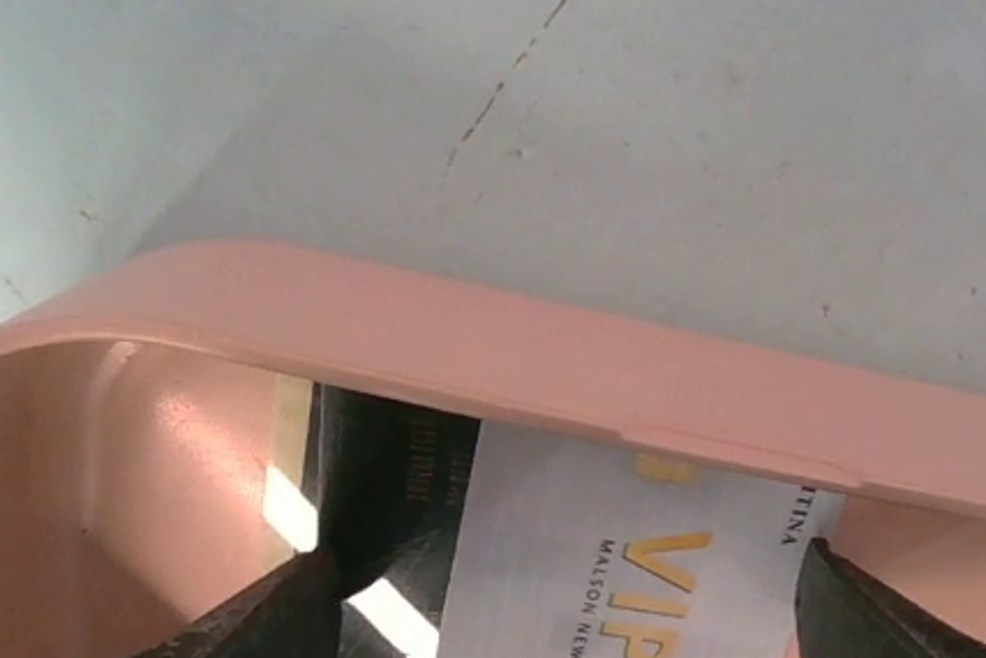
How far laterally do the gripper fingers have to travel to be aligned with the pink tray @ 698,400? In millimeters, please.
right by 15mm
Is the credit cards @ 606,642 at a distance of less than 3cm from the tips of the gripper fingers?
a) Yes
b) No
a
